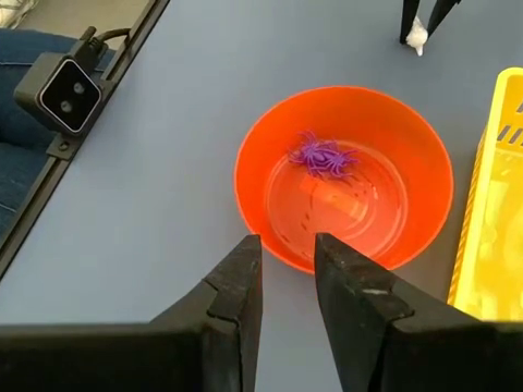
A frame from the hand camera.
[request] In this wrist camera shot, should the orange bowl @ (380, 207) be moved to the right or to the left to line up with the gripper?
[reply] left
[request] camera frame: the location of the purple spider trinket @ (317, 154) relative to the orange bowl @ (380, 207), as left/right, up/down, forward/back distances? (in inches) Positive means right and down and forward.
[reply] (-1.5, -1.4, +0.6)
